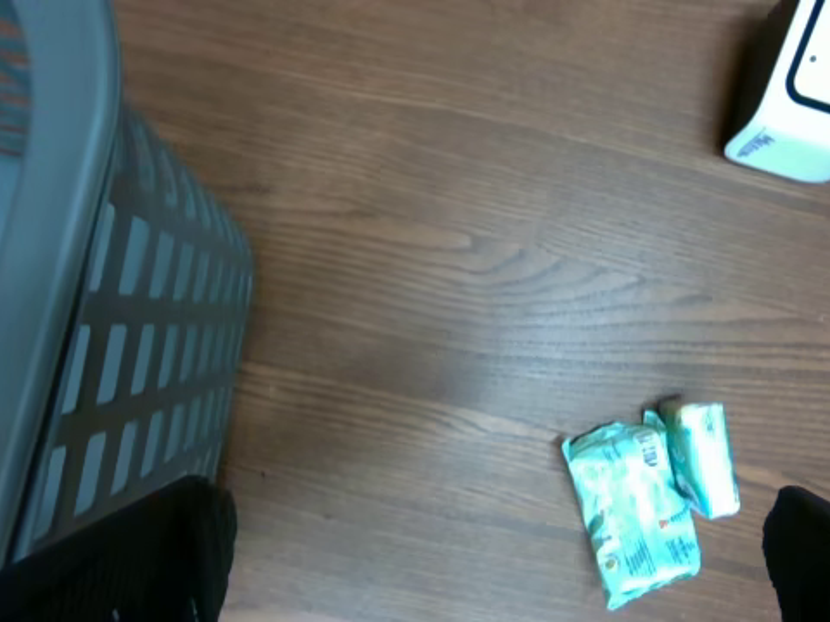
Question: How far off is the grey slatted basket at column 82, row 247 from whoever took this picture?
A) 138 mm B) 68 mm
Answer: A) 138 mm

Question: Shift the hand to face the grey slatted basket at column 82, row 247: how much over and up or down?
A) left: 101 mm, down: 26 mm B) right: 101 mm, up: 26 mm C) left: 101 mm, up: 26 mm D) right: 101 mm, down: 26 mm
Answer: C) left: 101 mm, up: 26 mm

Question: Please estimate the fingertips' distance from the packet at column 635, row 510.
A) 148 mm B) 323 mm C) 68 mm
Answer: B) 323 mm

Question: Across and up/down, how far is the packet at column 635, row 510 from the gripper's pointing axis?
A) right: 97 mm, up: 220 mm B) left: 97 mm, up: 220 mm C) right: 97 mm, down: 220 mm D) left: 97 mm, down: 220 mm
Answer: C) right: 97 mm, down: 220 mm

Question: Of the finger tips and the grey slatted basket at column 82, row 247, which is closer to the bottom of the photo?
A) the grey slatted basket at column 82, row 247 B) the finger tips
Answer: B) the finger tips

